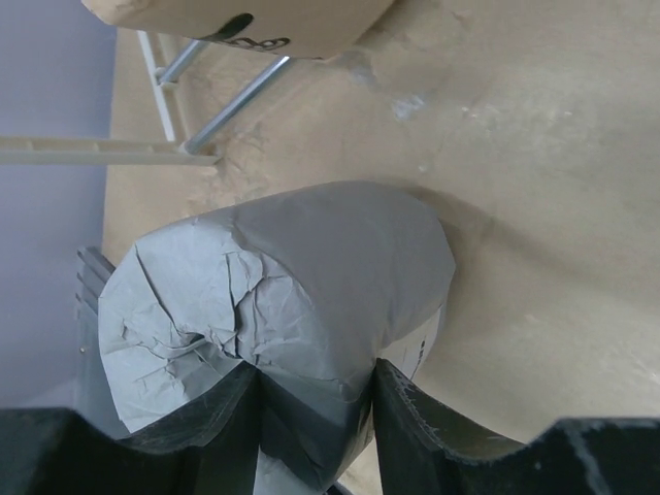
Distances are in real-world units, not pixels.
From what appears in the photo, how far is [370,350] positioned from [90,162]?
0.23 metres

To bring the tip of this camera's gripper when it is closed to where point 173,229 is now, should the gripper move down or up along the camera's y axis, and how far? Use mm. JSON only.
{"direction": "up", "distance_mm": 43}

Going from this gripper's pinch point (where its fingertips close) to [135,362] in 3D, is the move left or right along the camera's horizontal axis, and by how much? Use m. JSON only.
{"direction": "left", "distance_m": 0.064}

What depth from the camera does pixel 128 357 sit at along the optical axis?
15.6cm

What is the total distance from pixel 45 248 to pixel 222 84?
0.31 m

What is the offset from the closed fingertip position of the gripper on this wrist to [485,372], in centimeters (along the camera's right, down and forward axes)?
(8.4, 2.7, 8.5)

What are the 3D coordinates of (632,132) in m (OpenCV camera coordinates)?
(0.120, -0.045, 0.177)

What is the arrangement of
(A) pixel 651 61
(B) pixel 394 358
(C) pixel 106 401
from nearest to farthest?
1. (B) pixel 394 358
2. (A) pixel 651 61
3. (C) pixel 106 401

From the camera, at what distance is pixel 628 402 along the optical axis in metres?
0.19

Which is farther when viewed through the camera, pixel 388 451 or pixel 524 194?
pixel 524 194

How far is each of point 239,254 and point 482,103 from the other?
0.497 ft

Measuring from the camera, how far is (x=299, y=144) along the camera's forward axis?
0.953 ft

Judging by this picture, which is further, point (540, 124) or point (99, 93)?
point (99, 93)

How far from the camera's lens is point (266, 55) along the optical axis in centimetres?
29.7

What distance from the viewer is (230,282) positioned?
0.401 feet

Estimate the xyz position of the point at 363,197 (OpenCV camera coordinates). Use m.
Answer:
(0.012, -0.018, 0.158)

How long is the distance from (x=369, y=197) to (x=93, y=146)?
0.651ft

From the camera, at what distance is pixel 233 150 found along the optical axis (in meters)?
0.33

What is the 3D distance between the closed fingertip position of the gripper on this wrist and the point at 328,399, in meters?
0.03

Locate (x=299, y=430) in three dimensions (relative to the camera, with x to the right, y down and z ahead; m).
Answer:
(-0.008, 0.050, 0.122)

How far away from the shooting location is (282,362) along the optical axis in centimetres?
12.0

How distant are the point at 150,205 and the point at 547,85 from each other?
34.9 centimetres

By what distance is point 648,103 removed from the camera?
0.566 ft

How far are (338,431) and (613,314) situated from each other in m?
0.14

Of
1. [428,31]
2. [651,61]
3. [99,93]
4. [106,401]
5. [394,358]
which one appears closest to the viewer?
[394,358]

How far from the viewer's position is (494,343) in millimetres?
225
